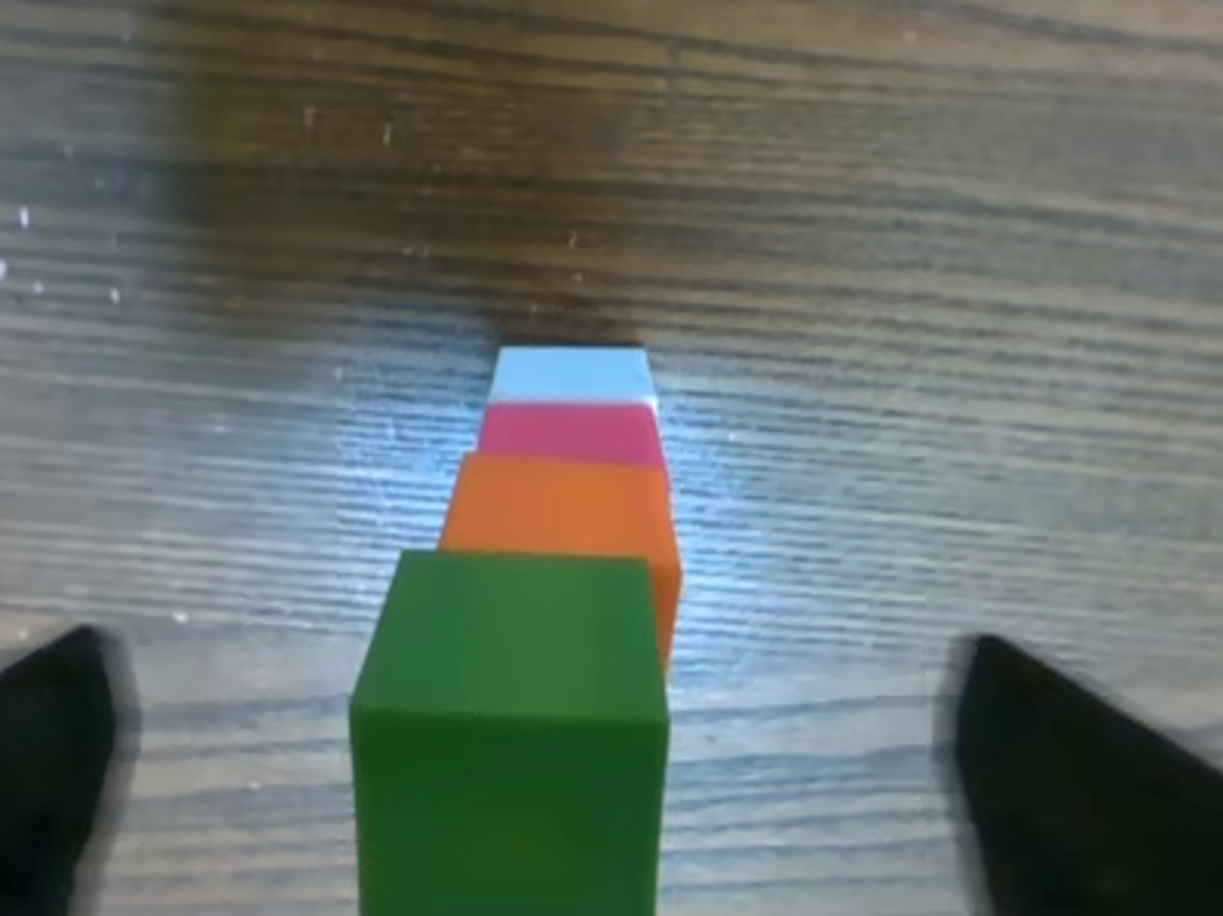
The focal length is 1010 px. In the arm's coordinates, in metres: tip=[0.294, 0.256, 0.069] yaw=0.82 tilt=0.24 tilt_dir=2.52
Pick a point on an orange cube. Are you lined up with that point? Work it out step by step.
Orange cube: pixel (537, 503)
Where the gripper would land: (531, 682)
Offset right in the picture ≈ 0.000 m
Offset up in the picture ≈ 0.011 m
Picture right, in the arm's axes = (cos(yaw), sin(yaw)) = (cos(0.82), sin(0.82)) = (0.682, 0.731)
Picture up, in the arm's axes = (-sin(yaw), cos(yaw)) = (-0.731, 0.682)
Move = offset right × picture right + offset up × picture up = 0.000 × (0.682, 0.731) + 0.011 × (-0.731, 0.682) = (-0.008, 0.008) m
Goal = tip + move = (0.294, 0.256) + (-0.008, 0.008) = (0.286, 0.264) m
Length of the move = √((-0.008)² + 0.008²) = 0.011 m
Lined up (within 0.02 m)? 0.011 < 0.02, so yes
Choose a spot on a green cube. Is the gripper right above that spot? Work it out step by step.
Green cube: pixel (510, 712)
Where the gripper would land: (531, 682)
Offset right in the picture ≈ -0.001 m
Offset up in the picture ≈ 0.007 m, ignoring height (the point only appears below the landing spot because of the viewpoint)
Picture right, in the arm's axes = (cos(yaw), sin(yaw)) = (cos(0.82), sin(0.82)) = (0.682, 0.731)
Picture up, in the arm's axes = (-sin(yaw), cos(yaw)) = (-0.731, 0.682)
Move = offset right × picture right + offset up × picture up = -0.001 × (0.682, 0.731) + 0.007 × (-0.731, 0.682) = (-0.006, 0.004) m
Goal = tip + move = (0.294, 0.256) + (-0.006, 0.004) = (0.288, 0.260) m
Length of the move = √((-0.006)² + 0.004²) = 0.007 m
Lined up (within 0.02 m)? 0.007 < 0.02, so yes
